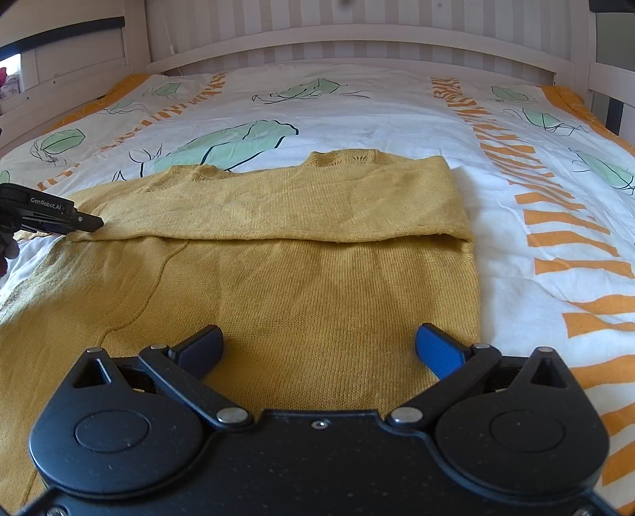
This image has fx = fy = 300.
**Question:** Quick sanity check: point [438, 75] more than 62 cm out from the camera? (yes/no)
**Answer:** Yes.

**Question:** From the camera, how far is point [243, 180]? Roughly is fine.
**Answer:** Approx. 27 cm.

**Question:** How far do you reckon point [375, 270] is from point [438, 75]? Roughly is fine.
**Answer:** Approx. 103 cm.

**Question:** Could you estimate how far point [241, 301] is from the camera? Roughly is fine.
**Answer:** Approx. 15 cm.

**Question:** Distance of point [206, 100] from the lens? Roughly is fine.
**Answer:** Approx. 84 cm.

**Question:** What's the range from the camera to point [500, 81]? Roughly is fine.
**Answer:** Approx. 78 cm.

